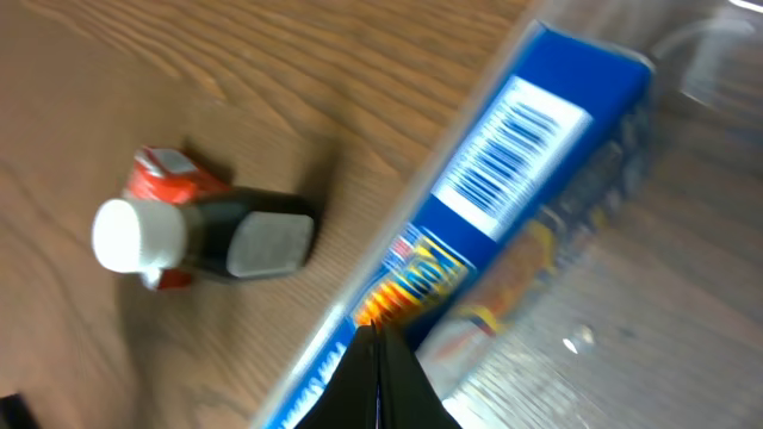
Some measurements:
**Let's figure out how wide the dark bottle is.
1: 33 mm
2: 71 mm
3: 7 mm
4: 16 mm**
1

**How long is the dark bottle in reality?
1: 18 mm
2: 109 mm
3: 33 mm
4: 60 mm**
2

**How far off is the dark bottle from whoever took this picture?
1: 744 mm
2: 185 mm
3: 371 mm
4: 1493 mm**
2

